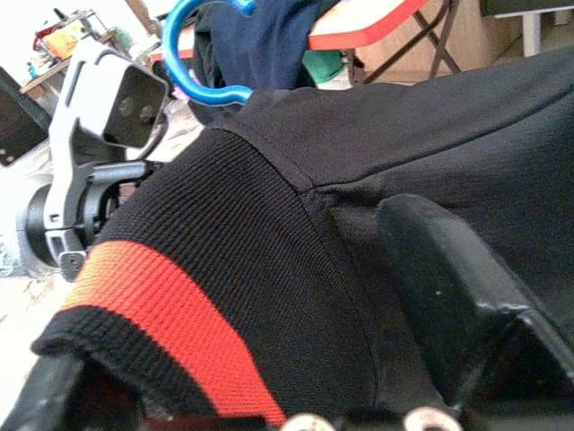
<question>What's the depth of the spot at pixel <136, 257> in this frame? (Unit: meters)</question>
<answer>It's roughly 0.068m from the lens.</answer>
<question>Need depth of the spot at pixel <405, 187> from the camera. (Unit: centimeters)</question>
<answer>That's 10.7cm.</answer>
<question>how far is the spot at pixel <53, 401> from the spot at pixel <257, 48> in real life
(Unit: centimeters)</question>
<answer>About 46.9cm, straight-line.</answer>
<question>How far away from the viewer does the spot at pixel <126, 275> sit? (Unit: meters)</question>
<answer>About 0.066m.</answer>
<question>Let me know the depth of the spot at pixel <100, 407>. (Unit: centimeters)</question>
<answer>About 5.9cm from the camera.</answer>
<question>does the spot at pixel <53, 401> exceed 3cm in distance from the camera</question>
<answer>Yes.</answer>
